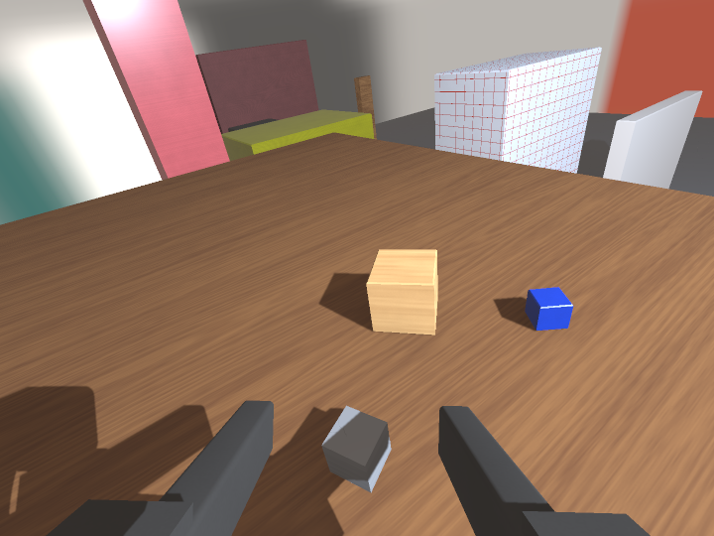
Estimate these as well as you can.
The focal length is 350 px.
The point at x=471, y=224 from the block at pixel x=357, y=448, distance? [centimeters]
A string stretched from the point at x=471, y=224 to the block at pixel x=357, y=448 would measure 31.5 cm.
How far does the camera sit from the point at x=500, y=335? [centimeters]
Relative to the camera, the point at x=500, y=335 sits at a depth of 26.7 cm.
Compared with the cube at pixel x=404, y=291, is the block at pixel x=357, y=448 closer to the camera?
Yep
Estimate depth: the point at x=349, y=434. [centimeters]
The point at x=349, y=434 is at a depth of 18.7 cm.
Report the depth value at the point at x=471, y=224. [centimeters]
The depth of the point at x=471, y=224 is 42.3 cm.
Kindly provide the distance between the cube at pixel x=404, y=291 and the point at x=649, y=174. [centimeters]
The distance of the cube at pixel x=404, y=291 from the point at x=649, y=174 is about 202.3 cm.
